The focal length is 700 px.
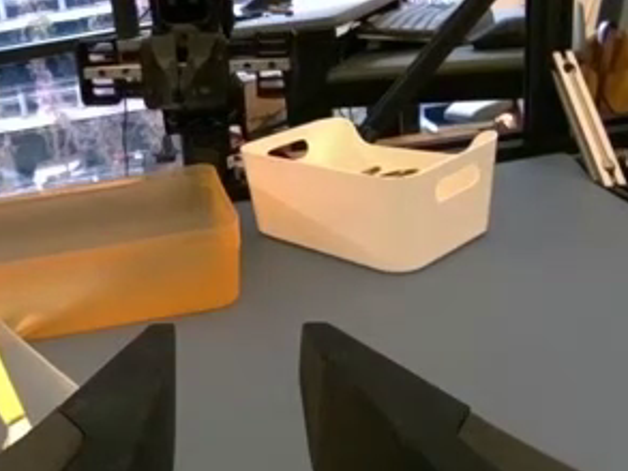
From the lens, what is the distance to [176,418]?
39.7 centimetres

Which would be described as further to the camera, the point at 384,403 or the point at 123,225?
the point at 123,225

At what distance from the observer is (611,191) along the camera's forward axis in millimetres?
698

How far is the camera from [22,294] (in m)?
0.481

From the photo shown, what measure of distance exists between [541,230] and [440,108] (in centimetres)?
41.6

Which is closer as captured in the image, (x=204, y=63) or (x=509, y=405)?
(x=509, y=405)

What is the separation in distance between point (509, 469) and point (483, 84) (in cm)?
95.3

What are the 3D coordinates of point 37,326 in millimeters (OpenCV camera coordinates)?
(-207, 69, 493)

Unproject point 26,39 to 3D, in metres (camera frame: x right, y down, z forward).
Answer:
(-1.382, -0.954, 3.151)

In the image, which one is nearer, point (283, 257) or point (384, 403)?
point (384, 403)

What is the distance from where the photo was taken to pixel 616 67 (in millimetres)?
1597

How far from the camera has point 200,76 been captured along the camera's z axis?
1.738 ft

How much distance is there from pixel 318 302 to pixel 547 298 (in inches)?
6.09

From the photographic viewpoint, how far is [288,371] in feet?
1.445

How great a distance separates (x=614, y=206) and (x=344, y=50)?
0.627 meters

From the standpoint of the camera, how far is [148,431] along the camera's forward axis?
0.227 ft

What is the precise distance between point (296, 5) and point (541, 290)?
0.920m

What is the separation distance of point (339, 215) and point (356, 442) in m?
0.499

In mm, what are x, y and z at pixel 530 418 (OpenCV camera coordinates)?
(109, 95, 390)

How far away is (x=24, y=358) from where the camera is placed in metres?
0.326

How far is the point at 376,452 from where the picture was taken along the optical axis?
0.259 ft

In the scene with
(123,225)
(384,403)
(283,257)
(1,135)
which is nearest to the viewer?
(384,403)

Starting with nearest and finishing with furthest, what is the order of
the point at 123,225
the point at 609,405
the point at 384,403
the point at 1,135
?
the point at 384,403 → the point at 609,405 → the point at 123,225 → the point at 1,135
